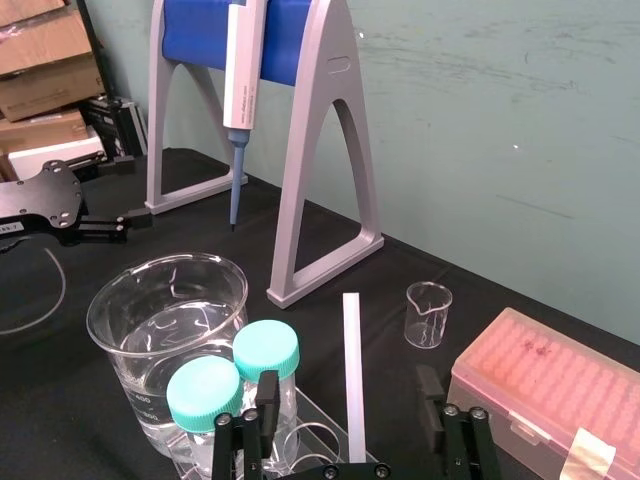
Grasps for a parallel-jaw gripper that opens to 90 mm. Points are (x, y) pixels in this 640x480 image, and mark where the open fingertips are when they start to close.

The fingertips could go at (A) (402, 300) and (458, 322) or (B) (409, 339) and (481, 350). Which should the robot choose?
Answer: A

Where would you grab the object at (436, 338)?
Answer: [[391, 313], [458, 328]]

